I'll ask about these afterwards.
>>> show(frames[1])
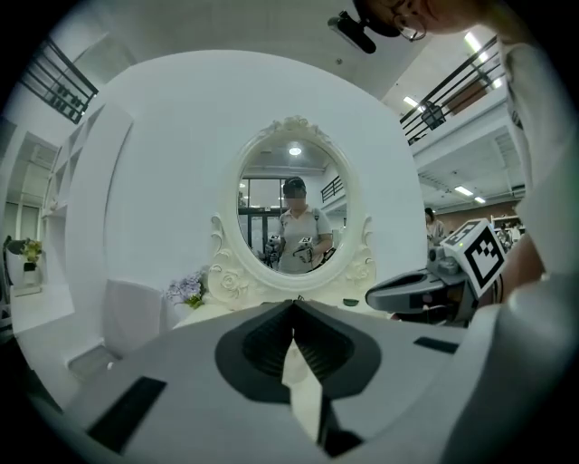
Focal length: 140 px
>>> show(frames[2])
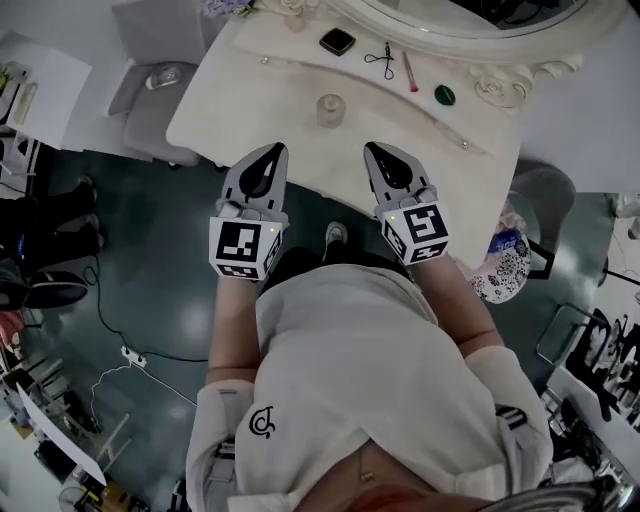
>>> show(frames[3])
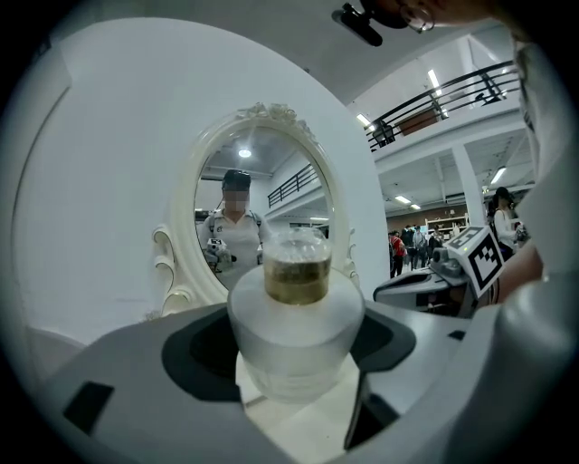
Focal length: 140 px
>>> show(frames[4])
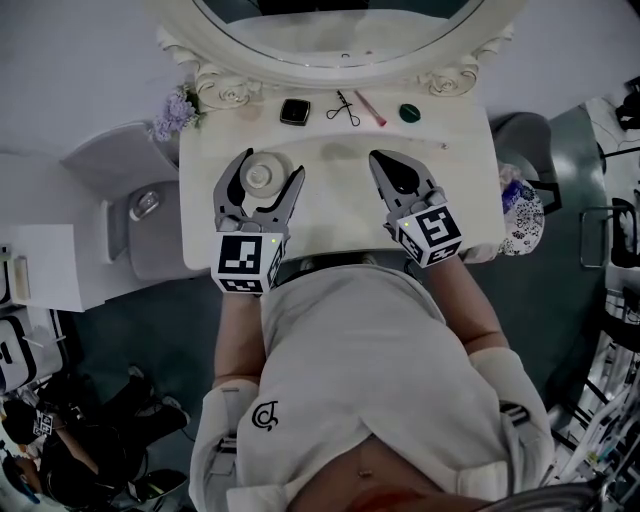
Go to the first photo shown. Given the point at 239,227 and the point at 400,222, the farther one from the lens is the point at 400,222.
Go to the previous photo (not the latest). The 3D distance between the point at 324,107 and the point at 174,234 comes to 35.1 inches.
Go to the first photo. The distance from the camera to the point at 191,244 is 21.3 inches.
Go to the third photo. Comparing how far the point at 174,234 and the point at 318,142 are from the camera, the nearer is the point at 174,234.
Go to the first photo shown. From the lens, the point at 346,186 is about 22.9 inches away.
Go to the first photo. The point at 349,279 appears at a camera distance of 20.6 inches.
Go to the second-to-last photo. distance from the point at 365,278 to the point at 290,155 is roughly 25.3 inches
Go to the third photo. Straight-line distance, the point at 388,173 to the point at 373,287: 102.4 inches.
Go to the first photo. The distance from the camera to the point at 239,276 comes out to 19.2 inches.
